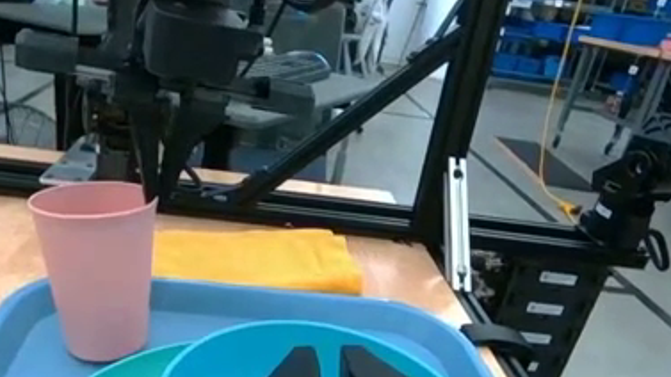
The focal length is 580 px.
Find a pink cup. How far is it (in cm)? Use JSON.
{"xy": [105, 272], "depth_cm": 36.2}
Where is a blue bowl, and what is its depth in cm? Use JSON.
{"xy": [216, 374], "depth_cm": 29.8}
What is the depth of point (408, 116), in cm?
423.1
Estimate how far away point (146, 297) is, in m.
0.400
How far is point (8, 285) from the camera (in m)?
0.476
